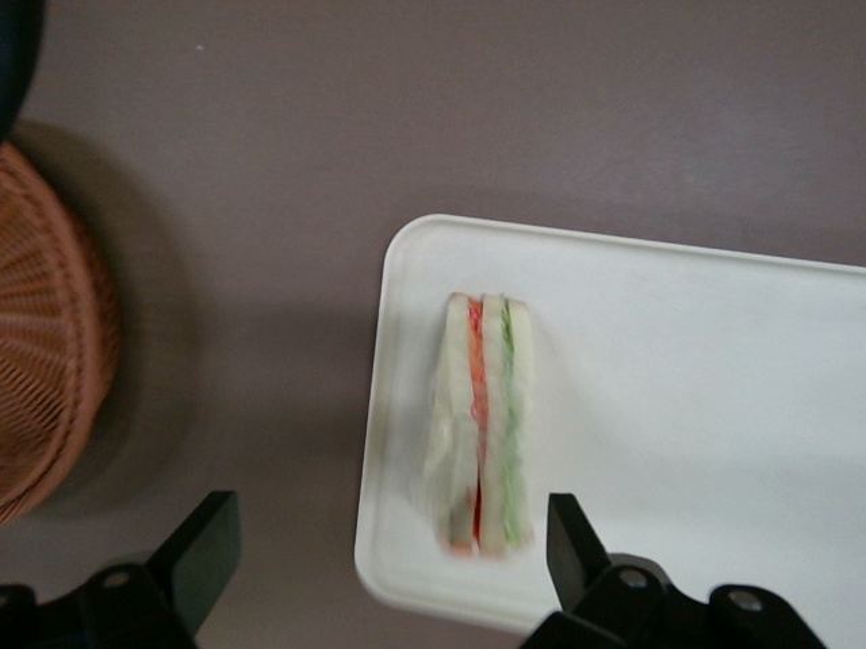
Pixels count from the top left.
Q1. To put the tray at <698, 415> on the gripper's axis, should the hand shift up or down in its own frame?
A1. Down

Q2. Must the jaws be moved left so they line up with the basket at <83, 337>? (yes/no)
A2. Yes

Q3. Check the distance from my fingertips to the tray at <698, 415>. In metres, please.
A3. 0.24 metres

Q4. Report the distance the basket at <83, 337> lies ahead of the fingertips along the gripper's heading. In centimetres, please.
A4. 15 centimetres

